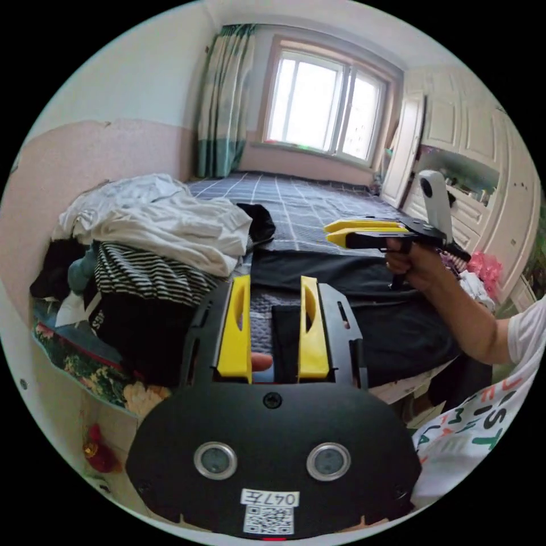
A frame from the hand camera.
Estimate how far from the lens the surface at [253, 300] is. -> 35.9cm
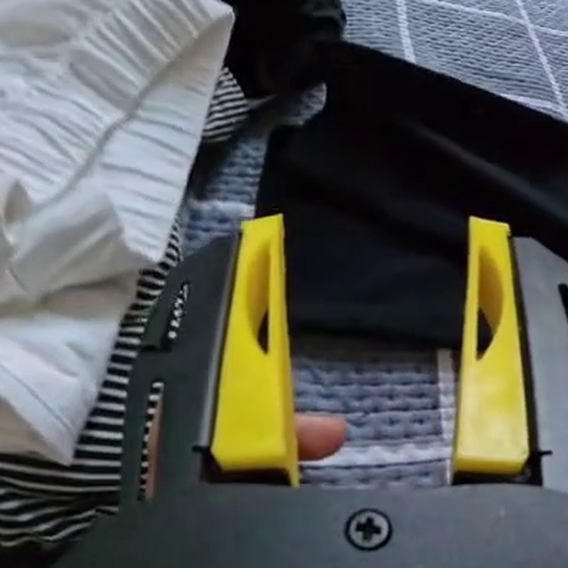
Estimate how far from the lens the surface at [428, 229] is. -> 27.9cm
